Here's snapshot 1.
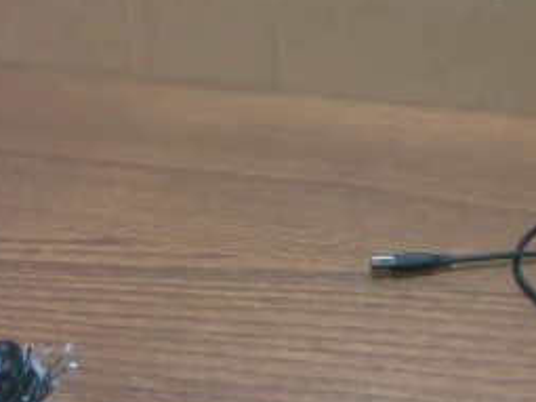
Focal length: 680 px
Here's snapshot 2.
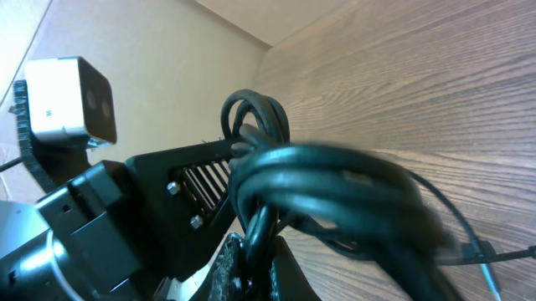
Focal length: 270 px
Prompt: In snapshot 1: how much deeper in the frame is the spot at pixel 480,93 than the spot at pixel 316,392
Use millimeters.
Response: It's 258 mm deeper.

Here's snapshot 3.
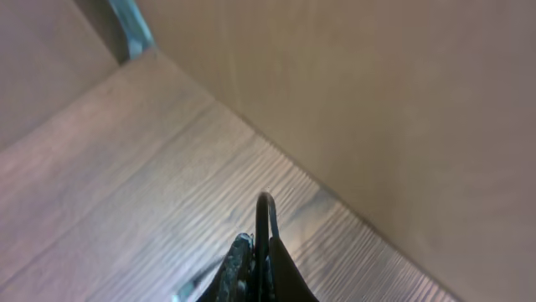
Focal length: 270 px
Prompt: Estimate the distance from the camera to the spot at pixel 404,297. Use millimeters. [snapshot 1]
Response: That's 391 mm.

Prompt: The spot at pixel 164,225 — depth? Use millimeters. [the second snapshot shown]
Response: Around 131 mm.

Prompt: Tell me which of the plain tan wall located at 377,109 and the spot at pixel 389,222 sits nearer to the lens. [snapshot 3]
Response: The plain tan wall located at 377,109 sits closer.

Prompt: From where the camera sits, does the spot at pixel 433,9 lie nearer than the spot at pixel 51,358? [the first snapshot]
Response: No.

